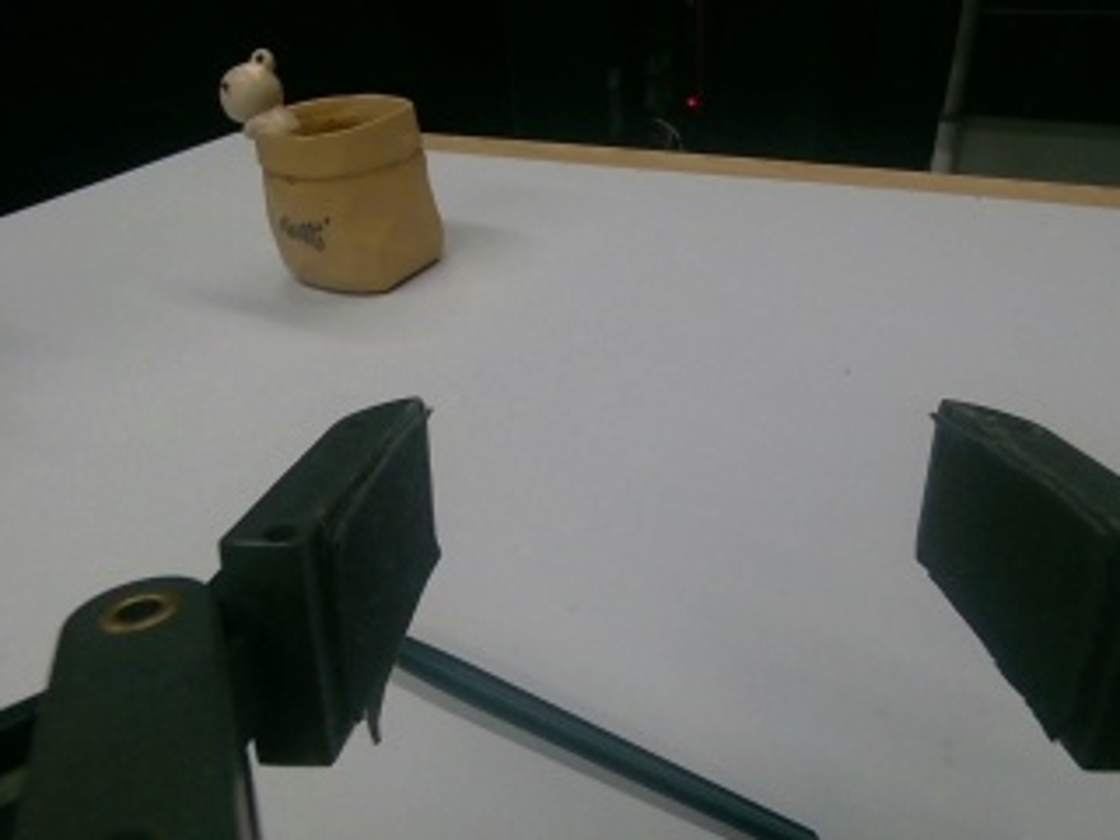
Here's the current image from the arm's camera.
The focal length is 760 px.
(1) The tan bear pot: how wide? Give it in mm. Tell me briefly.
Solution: Roughly 73 millimetres.
